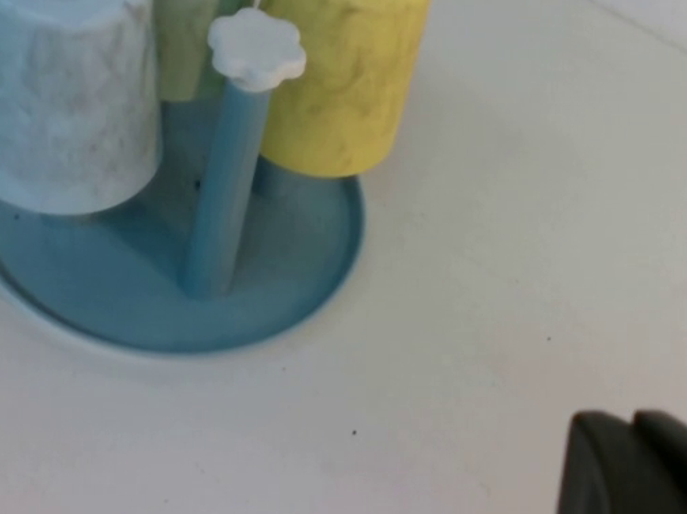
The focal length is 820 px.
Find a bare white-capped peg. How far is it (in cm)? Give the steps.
Location: (260, 53)
Edge pixels: (212, 62), (300, 37)
Size in the image = √((300 − 212)² + (62 − 37)²) = 91 px
Actual size ≈ 3.1 cm
Depth = focal length × actual size ÷ size in the image = 820 × 3.1 ÷ 91 = 27.9 cm
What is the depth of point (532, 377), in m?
0.392
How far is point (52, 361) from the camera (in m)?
0.340
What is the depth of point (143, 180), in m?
0.325
